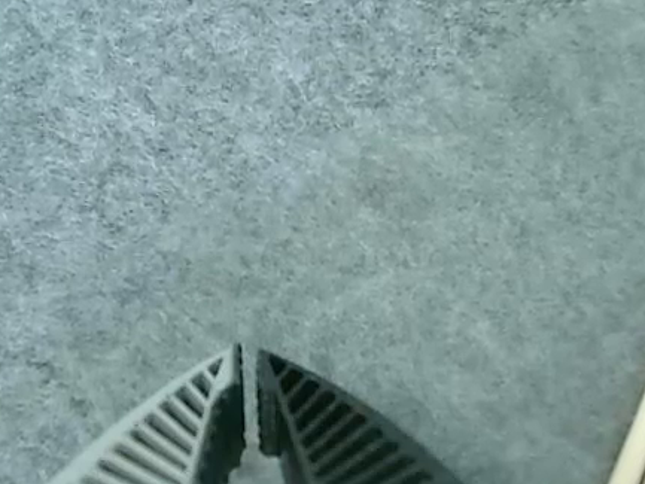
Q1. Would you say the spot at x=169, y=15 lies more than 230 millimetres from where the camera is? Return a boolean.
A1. False

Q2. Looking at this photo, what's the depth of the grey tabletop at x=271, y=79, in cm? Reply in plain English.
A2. Looking through the camera, the grey tabletop at x=271, y=79 is about 15.5 centimetres away.

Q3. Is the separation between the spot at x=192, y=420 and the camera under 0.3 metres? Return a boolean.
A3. True

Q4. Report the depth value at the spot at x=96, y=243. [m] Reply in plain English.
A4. From the lens, the spot at x=96, y=243 is about 0.144 metres away.

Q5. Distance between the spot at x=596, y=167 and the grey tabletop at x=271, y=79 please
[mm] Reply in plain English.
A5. As the crow flies, the spot at x=596, y=167 to the grey tabletop at x=271, y=79 is 78 millimetres.

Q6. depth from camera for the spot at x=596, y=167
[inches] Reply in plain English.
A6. Measured from the camera, the spot at x=596, y=167 is 6.4 inches away.

